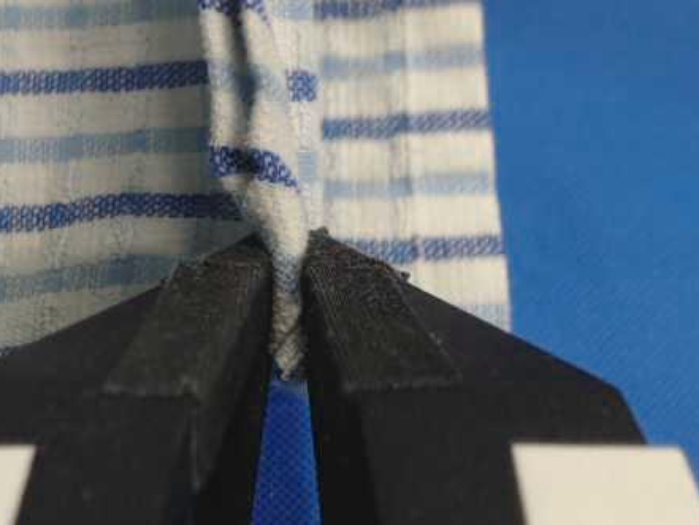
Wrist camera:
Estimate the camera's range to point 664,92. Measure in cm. about 19.5 centimeters
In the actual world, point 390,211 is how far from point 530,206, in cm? about 2.6 centimeters
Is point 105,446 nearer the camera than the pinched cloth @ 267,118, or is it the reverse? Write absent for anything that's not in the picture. point 105,446
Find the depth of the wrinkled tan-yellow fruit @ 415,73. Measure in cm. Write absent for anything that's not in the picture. absent
